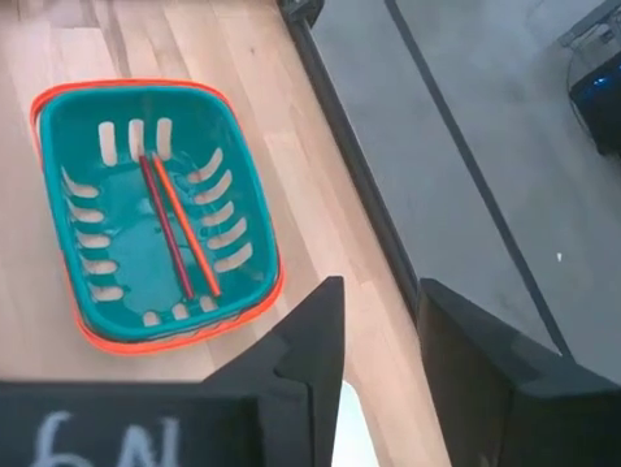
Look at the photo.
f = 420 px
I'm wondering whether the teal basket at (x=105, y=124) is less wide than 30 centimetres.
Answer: Yes.
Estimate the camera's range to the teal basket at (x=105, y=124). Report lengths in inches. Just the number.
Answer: 15.5
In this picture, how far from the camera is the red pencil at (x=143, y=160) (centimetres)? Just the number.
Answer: 44.5
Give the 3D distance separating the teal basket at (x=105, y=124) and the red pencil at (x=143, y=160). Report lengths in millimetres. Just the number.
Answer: 59
